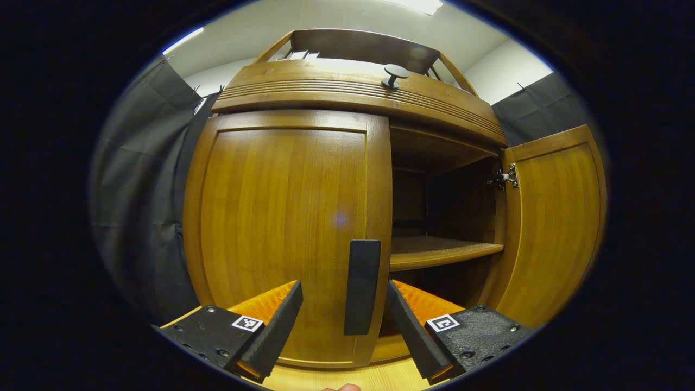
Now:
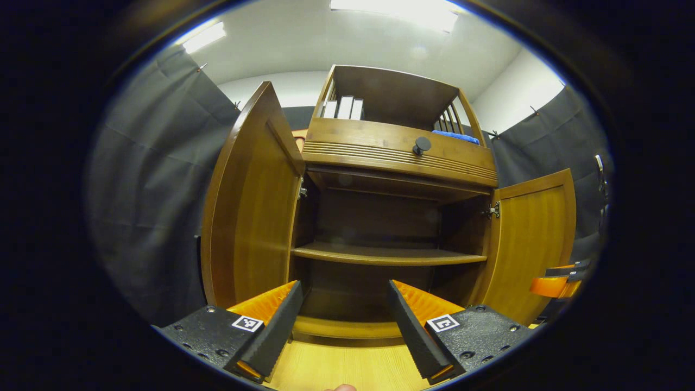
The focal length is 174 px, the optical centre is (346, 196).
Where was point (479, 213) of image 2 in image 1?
[486, 183]
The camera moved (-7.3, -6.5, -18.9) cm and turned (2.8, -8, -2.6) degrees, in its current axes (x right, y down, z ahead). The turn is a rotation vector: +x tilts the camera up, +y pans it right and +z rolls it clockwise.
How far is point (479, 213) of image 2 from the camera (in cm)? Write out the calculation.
In image 1: (486, 183)
Lens distortion: too large to triangulate
Estimated depth ≈ 44.9 cm
